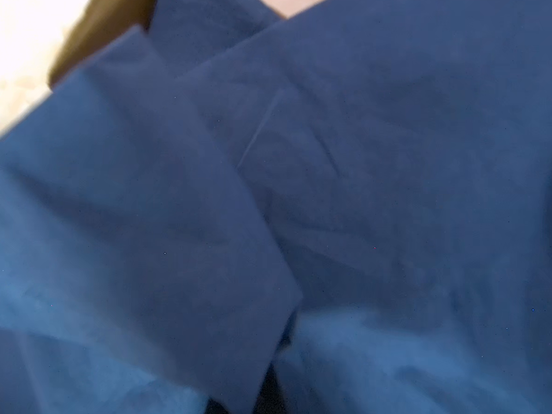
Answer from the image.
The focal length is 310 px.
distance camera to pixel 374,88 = 8.1 centimeters
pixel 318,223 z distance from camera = 9.5 centimeters
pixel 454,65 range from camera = 7.7 centimeters
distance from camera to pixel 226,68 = 8.7 centimeters
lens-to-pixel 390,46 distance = 7.7 centimeters
